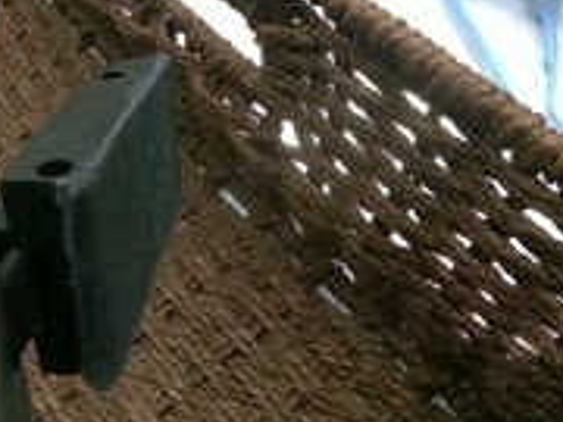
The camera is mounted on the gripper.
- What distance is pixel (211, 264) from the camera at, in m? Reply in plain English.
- The camera is separated from pixel (211, 264) by 0.242 metres.
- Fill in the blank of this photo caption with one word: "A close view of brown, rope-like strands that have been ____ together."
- Woven
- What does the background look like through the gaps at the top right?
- Bright white with some light blue
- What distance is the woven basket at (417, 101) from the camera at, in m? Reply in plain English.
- The range from the camera to the woven basket at (417, 101) is 0.154 metres.
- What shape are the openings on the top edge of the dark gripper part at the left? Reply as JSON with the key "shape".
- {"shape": "round"}
